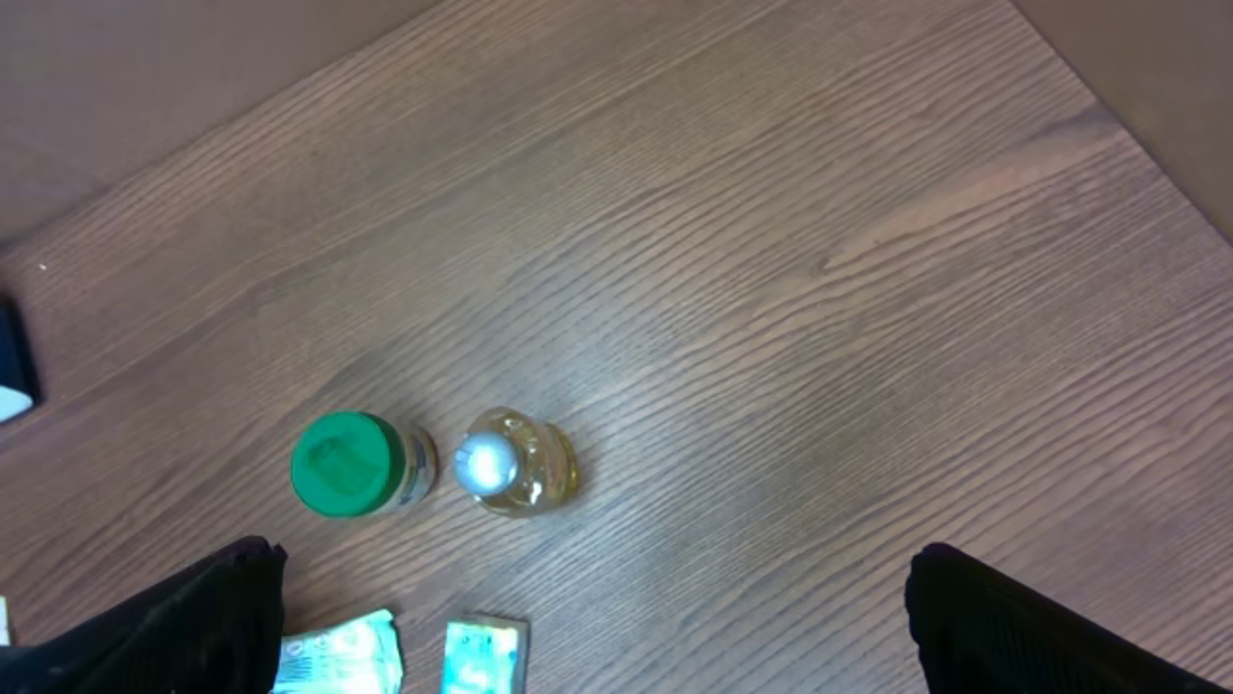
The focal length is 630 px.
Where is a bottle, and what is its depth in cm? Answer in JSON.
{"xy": [361, 465], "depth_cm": 38.6}
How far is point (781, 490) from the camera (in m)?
0.44
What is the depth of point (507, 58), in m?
0.53
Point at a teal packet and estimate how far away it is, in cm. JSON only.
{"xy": [340, 658], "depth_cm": 42.0}
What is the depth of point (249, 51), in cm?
49.5
